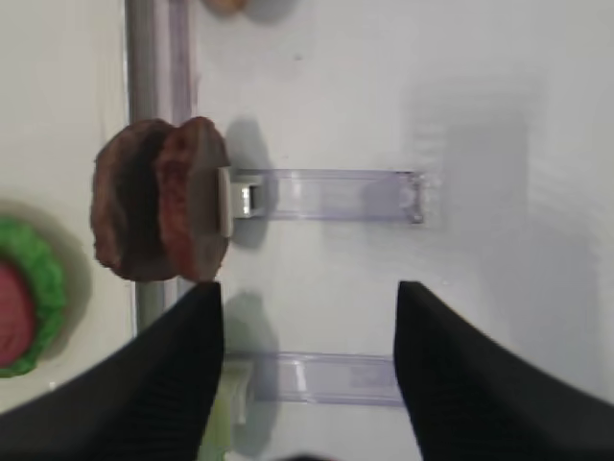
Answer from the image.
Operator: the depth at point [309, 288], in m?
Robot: 0.315
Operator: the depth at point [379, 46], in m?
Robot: 0.295
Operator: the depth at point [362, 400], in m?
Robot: 0.321
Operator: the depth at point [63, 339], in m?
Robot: 0.327
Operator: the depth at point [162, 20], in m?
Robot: 0.302
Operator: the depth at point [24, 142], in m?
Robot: 0.314
